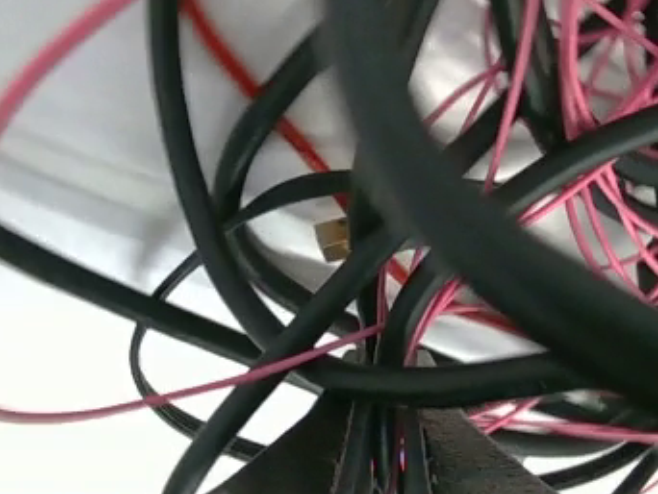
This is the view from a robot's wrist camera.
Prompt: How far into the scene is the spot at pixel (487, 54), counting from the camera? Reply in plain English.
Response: Depth: 0.157m.

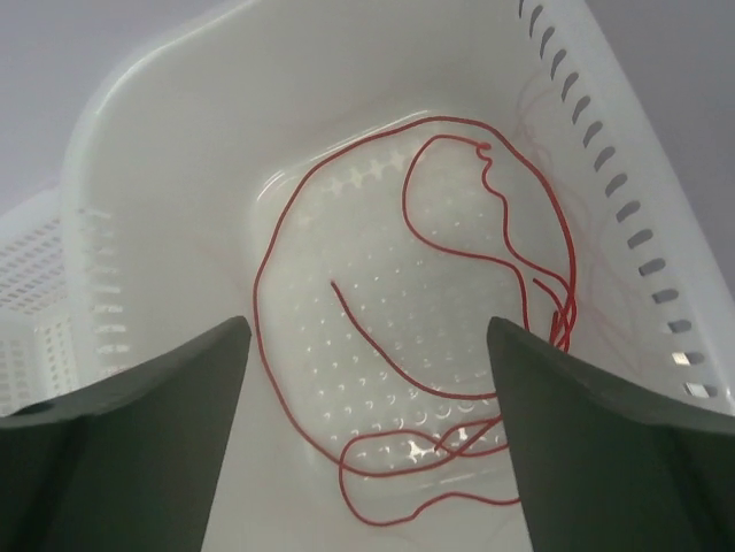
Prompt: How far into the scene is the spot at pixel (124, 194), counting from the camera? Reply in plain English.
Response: Depth: 0.268m.

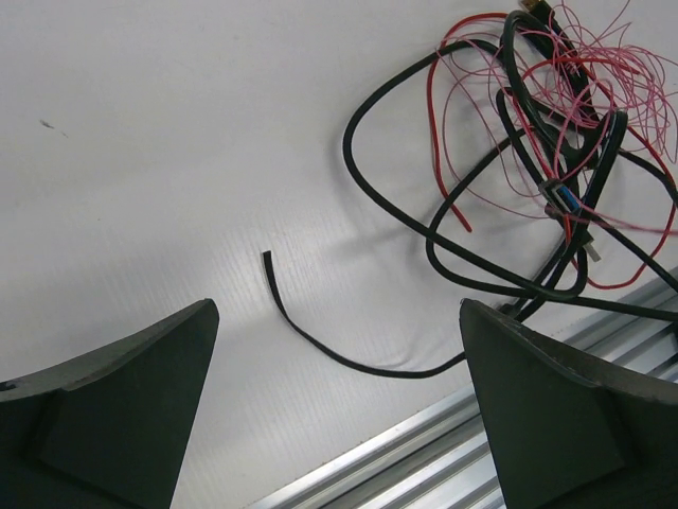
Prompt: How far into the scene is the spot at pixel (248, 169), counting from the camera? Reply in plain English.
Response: Depth: 0.287m.

